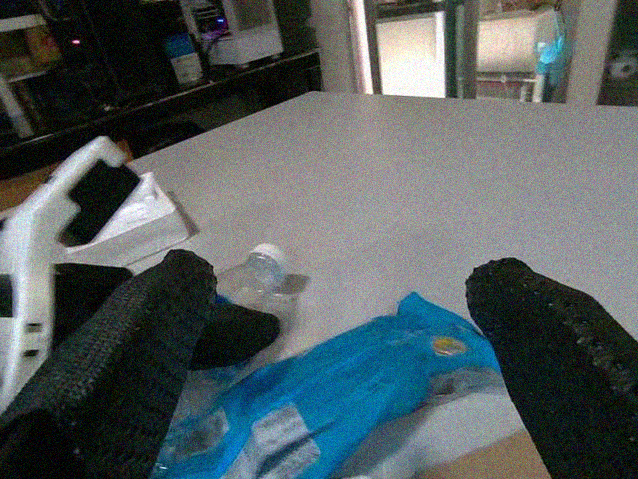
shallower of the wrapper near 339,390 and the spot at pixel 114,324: spot at pixel 114,324
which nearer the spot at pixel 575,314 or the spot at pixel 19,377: spot at pixel 575,314
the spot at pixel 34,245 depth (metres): 0.145
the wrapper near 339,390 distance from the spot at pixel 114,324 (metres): 0.128
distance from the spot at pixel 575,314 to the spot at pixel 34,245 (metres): 0.165
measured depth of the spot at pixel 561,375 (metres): 0.067
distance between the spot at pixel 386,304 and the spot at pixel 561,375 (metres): 0.174
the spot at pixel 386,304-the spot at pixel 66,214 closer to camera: spot at pixel 66,214
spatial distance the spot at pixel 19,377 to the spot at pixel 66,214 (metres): 0.061
